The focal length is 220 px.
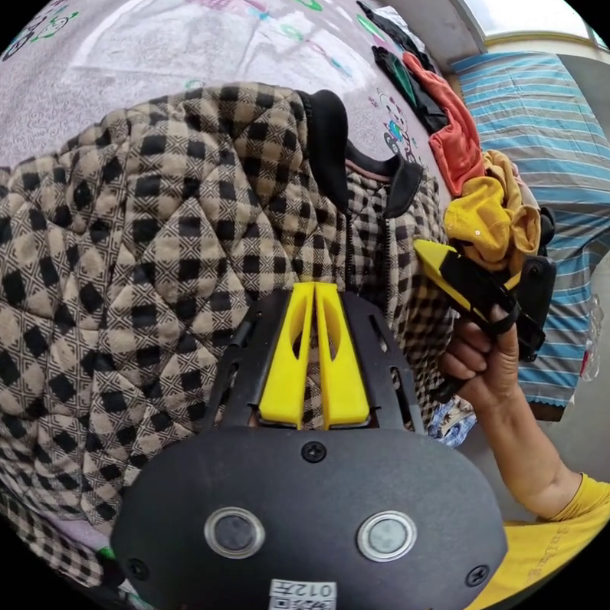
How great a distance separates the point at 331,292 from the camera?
0.379 ft

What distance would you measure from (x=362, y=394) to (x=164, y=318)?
8.9 centimetres

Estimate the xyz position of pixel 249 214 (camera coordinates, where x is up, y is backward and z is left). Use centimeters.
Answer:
(5.2, -11.4, 3.2)

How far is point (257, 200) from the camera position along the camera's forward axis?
0.119 meters

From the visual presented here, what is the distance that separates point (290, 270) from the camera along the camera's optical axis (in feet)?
0.463

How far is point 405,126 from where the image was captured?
0.961 feet

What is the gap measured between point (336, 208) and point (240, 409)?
0.156 metres

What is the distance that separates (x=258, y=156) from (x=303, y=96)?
59 millimetres

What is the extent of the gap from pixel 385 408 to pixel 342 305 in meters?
0.055

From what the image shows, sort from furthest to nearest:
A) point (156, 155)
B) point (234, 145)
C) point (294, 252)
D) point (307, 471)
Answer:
point (294, 252)
point (234, 145)
point (156, 155)
point (307, 471)

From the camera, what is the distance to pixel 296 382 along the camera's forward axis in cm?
7.3

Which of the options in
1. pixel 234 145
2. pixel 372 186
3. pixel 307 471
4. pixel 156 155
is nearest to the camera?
pixel 307 471

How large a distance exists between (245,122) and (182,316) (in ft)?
0.367

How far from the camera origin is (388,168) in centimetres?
22.9

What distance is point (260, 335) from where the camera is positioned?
8.9 cm

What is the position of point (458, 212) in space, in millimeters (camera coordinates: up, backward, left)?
(204, -384, -350)

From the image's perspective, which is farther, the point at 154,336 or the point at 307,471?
the point at 154,336

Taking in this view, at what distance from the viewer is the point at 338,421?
6.3 cm

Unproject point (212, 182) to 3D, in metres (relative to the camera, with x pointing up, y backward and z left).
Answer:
(0.063, -0.095, 0.049)

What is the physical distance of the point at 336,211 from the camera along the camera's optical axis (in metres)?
0.161

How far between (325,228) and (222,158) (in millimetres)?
90

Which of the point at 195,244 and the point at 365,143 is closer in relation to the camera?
the point at 195,244

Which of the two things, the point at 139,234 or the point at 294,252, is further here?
the point at 294,252
